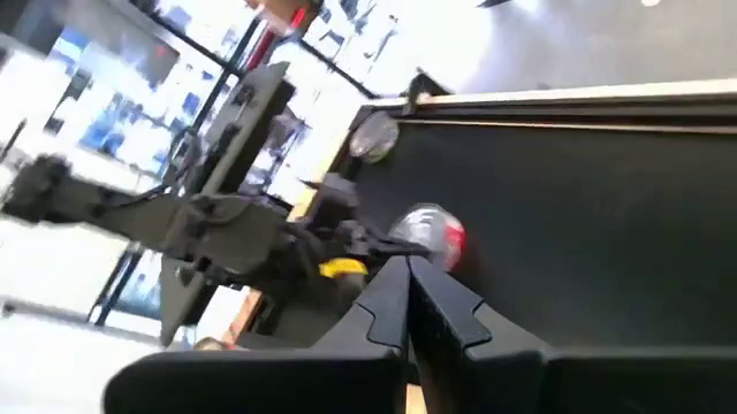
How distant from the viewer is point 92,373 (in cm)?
247.5

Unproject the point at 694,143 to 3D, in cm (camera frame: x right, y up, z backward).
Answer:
(25.4, 5.1, -29.2)

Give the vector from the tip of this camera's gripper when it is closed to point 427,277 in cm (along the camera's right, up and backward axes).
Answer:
(0.2, 0.2, 2.3)

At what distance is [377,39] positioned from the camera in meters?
2.913

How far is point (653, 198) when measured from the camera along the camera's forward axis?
296 millimetres

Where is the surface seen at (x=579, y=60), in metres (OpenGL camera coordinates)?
(0.869, 0.621, -1.554)

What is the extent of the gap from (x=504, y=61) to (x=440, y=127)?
1.629 meters

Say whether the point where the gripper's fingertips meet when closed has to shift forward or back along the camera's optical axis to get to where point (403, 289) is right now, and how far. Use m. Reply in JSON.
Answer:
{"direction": "back", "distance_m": 0.028}

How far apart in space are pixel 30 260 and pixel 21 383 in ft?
2.714

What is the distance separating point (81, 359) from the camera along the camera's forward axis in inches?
99.50

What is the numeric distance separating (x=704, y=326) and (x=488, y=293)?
0.165 metres

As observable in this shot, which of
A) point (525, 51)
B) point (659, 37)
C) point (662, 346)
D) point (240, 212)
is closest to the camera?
point (662, 346)

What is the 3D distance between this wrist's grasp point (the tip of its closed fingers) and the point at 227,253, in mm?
242

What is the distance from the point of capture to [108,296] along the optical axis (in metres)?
2.809

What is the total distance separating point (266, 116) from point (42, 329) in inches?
112.62

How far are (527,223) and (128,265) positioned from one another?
3.220 m

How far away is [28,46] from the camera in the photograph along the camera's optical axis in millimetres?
2152

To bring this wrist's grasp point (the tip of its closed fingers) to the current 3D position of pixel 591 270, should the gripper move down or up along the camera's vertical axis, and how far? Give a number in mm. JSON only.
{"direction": "down", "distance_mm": 33}

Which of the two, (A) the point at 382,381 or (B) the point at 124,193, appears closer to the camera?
(A) the point at 382,381

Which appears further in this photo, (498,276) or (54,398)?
(54,398)

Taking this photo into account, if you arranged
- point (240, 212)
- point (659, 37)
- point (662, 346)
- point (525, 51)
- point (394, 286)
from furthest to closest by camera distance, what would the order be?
point (525, 51) → point (659, 37) → point (240, 212) → point (662, 346) → point (394, 286)

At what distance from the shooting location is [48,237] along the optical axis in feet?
8.521

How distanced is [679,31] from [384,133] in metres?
1.290

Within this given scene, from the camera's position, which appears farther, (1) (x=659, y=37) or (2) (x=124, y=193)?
(1) (x=659, y=37)

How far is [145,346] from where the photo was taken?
9.547 ft

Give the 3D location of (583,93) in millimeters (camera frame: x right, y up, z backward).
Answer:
(215, 117, -379)

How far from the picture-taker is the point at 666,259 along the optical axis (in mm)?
272
